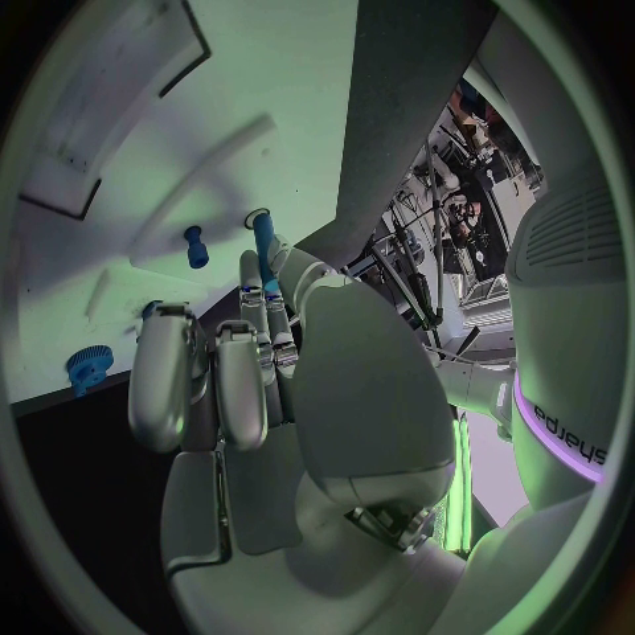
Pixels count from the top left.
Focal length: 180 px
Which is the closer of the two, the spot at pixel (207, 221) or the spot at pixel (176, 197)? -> The spot at pixel (176, 197).
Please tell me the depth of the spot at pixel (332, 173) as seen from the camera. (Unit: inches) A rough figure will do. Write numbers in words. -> Six inches.
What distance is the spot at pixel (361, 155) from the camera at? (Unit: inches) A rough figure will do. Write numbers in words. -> Six inches.
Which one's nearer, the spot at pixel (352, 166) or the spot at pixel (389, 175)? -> The spot at pixel (352, 166).
